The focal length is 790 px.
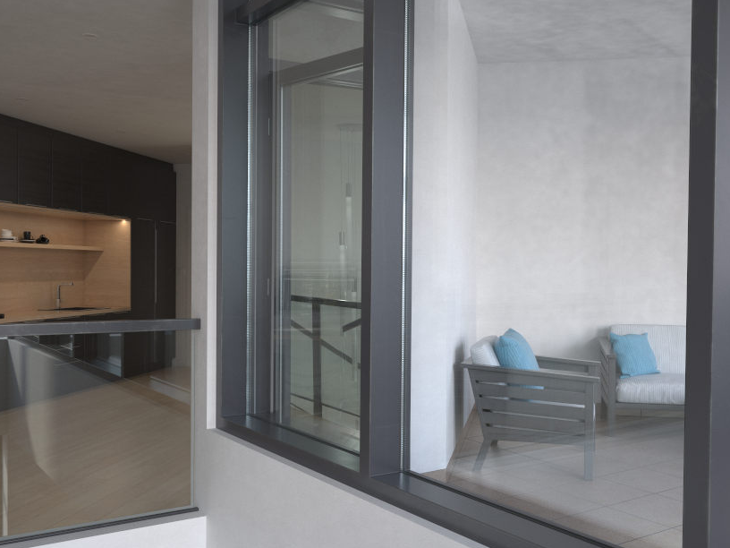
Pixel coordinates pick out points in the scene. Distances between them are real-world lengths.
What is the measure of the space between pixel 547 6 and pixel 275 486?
1.99m

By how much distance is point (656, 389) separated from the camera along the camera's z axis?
5.92 feet

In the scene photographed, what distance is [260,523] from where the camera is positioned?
317 centimetres

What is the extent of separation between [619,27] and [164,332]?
8.11ft

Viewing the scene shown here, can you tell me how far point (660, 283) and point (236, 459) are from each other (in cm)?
213

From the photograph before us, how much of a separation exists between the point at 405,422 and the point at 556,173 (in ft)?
3.32

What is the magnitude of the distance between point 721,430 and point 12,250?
8077 mm

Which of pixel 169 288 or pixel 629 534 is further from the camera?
pixel 169 288

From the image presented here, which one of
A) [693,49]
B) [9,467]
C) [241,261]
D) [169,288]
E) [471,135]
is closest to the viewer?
[693,49]

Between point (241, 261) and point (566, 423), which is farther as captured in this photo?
point (241, 261)

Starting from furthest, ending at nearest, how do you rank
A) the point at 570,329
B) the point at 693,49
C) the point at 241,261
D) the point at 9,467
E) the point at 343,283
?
the point at 241,261
the point at 9,467
the point at 343,283
the point at 570,329
the point at 693,49

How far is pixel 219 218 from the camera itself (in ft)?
11.9

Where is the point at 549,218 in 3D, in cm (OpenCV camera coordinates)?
(49, -15, 209)

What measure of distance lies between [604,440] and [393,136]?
1216 mm

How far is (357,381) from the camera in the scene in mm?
2887

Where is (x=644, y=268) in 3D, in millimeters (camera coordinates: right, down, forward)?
(655, -14, 1835)

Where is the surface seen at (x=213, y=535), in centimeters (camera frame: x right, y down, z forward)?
(-68, 117, 358)

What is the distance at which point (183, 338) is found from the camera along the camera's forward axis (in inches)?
145

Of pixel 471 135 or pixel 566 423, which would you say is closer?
pixel 566 423

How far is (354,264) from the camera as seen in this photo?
2.91m

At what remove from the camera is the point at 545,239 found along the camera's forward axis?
2104 mm

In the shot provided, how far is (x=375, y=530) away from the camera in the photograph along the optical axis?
8.14 ft

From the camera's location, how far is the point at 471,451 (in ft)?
7.72
